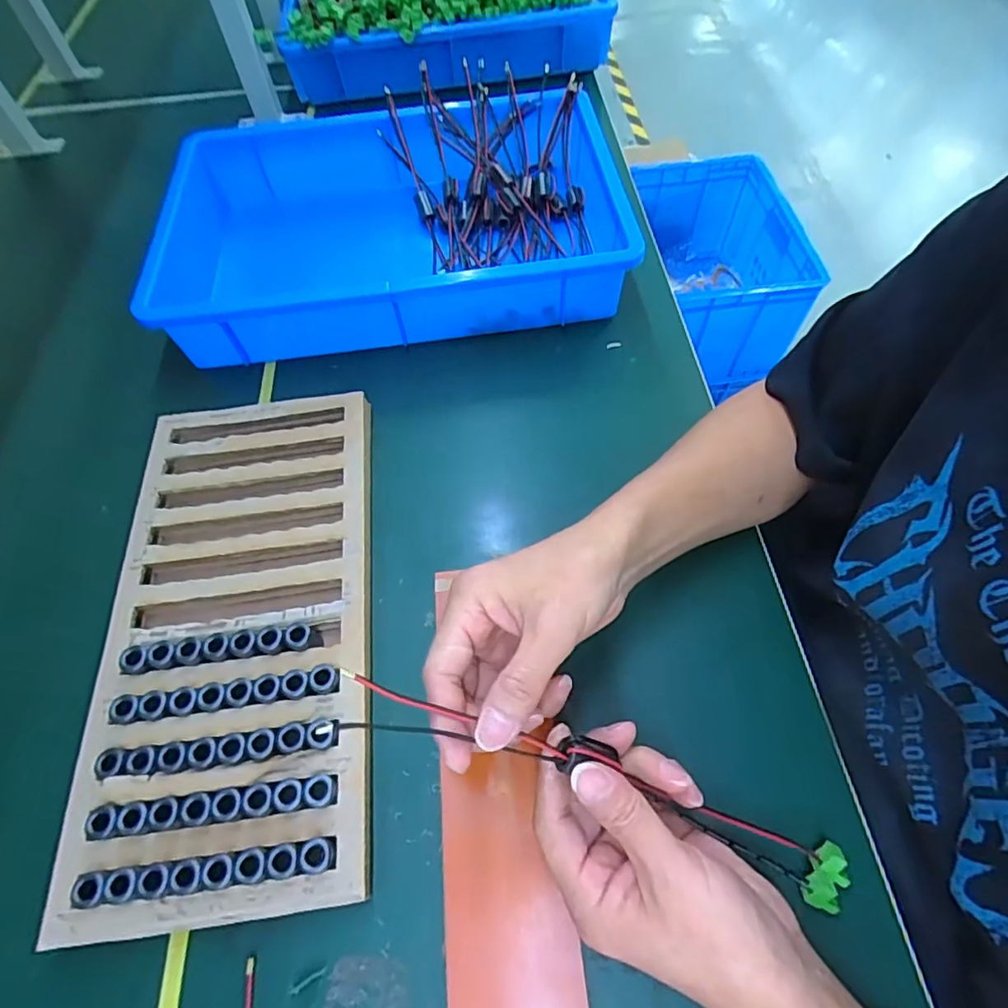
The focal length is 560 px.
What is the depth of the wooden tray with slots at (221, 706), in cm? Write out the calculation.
Edge pixels: (196, 412), (196, 931)
Actual span: about 36.6 cm
Span in the image = 931 - 412 = 519 px
Depth = focal length * actual span / span in the image = 560 * 36.6 / 519 = 39.5 cm
